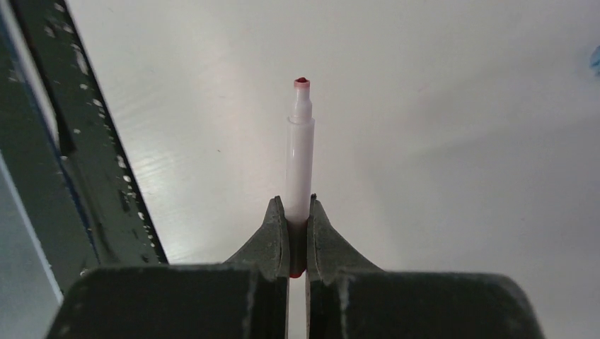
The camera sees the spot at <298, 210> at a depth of 12.0 centimetres.
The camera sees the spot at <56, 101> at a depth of 25.8 centimetres.
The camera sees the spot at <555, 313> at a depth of 19.7 centimetres.
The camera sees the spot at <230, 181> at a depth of 23.5 centimetres.
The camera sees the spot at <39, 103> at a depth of 26.1 centimetres.
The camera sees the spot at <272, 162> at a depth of 22.5 centimetres.
